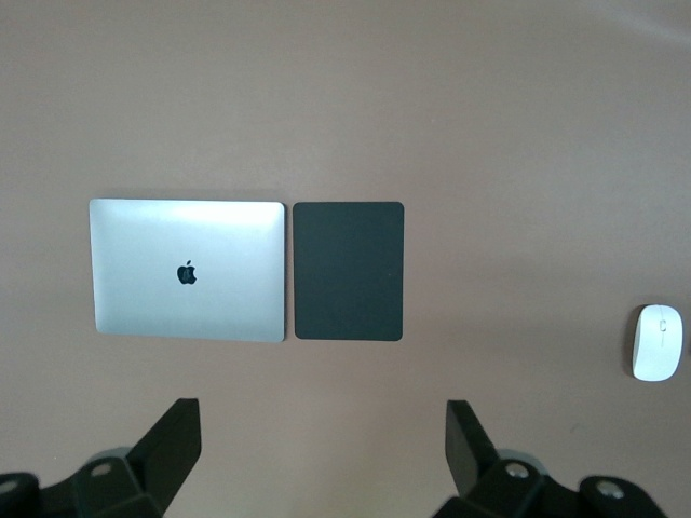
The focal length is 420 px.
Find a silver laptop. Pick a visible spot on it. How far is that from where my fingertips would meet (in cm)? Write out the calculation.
Where the fingertips would meet: at (322, 421), depth ≈ 16.4 cm
Silver laptop: at (186, 269), depth ≈ 63.3 cm
Forward = object depth - fingertip depth = 63.3 - 16.4 = 46.9 cm
Right of the fingertips ≈ -23.6 cm
Down from the fingertips ≈ -5.4 cm
Distance = √(forward² + right² + down²) = √(46.9² + (-23.6)² + (-5.4)²) = 52.8 cm
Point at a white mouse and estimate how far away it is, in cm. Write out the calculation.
Pixel: (659, 329)
Opposite edges: (657, 305), (657, 380)
Size in pixels = 380 - 305 = 75 px
Actual size ≈ 10.9 cm
Distance from the camera = focal length × actual size / size in pixels = 420 × 10.9 / 75 = 61.0 cm
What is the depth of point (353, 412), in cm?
65.3
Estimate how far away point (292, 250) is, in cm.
62.7
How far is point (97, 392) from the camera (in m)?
0.679
